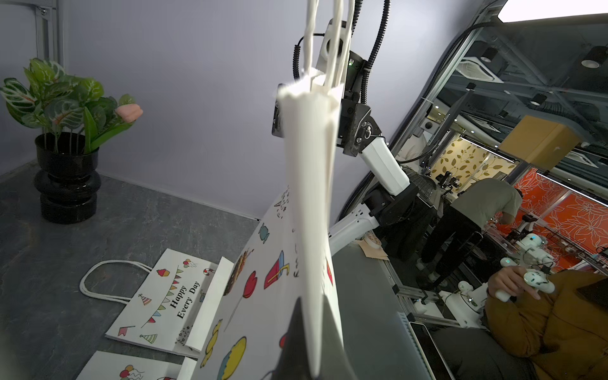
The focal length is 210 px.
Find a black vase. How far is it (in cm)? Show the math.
Position in the image: (68, 181)
Opposite edges: (67, 132), (67, 223)
Size in the image = 223 - 132 = 91 px
Real size: about 19.7 cm
Depth = focal length * real size / size in the image = 210 * 19.7 / 91 = 45.5 cm
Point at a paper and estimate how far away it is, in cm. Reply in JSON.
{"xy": [155, 322], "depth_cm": 43.0}
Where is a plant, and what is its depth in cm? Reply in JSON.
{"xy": [64, 103], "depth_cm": 42.0}
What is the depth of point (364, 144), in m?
0.40
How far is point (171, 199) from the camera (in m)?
0.70
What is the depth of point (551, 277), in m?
0.77
